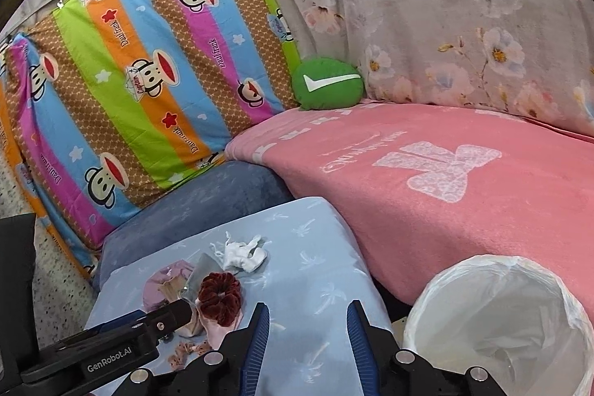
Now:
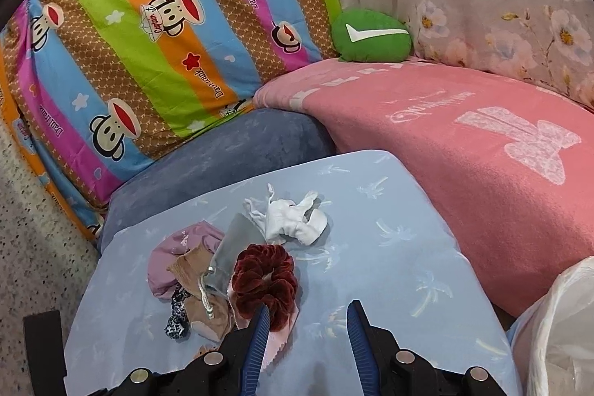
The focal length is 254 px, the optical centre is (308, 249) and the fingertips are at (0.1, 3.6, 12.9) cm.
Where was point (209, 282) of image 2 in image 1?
[184, 296]
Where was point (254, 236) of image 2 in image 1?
[215, 268]
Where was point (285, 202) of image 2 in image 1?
[237, 244]
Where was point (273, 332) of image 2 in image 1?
[224, 328]
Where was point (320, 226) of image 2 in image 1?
[259, 259]
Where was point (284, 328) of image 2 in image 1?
[231, 325]
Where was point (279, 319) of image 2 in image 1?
[227, 318]
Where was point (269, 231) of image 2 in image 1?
[224, 265]
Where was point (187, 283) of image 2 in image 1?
[170, 297]
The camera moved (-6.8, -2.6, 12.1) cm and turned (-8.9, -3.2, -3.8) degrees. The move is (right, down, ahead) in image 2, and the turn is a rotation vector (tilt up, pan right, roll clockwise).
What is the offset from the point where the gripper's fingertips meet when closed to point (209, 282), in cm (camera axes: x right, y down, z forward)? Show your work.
In image 1: (184, 296)
Lens distortion: too large to triangulate
Depth by eye ≈ 21.4 cm
Right of the camera ≈ -8.8 cm
Down from the camera ≈ 2.9 cm
From the fingertips = (right, down, depth) - fingertips = (-8.8, 2.9, 21.4) - (0.1, 3.6, 12.9) = (-8.9, -0.7, 8.5) cm
Between the fingers? no
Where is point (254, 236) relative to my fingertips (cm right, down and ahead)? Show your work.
In image 1: (215, 268)
Lens distortion: too large to triangulate
Depth by eye ≈ 27.0 cm
Right of the camera = (x - centre x) · depth / focal length = (254 - 308) · 27.0 / 254 = -5.7 cm
Down from the camera = (y - centre y) · depth / focal length = (236 - 249) · 27.0 / 254 = -1.4 cm
From the fingertips = (right, down, depth) - fingertips = (-5.7, -1.4, 27.0) - (0.1, 3.6, 12.9) = (-5.8, -5.0, 14.1) cm
Between the fingers? no
